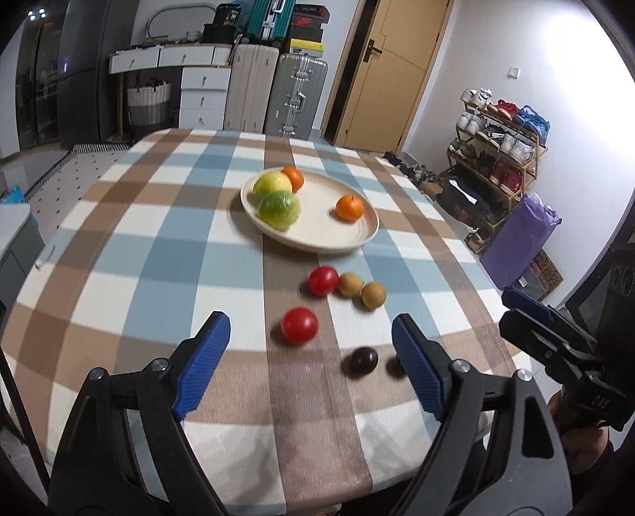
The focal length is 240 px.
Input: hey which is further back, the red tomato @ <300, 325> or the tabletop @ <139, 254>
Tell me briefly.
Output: The tabletop is the farther one.
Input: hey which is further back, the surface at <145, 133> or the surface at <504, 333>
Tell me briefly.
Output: The surface at <145, 133> is the farther one.
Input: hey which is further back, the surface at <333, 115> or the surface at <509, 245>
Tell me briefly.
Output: The surface at <333, 115> is the farther one.
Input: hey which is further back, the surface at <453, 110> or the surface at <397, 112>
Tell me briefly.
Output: The surface at <397, 112> is the farther one.
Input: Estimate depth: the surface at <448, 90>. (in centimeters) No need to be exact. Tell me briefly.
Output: It's 226 cm away.
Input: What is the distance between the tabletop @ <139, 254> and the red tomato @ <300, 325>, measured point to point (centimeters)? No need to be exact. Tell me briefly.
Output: About 24 cm.
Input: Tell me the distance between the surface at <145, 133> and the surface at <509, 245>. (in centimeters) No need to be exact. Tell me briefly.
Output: Roughly 322 cm in a straight line.
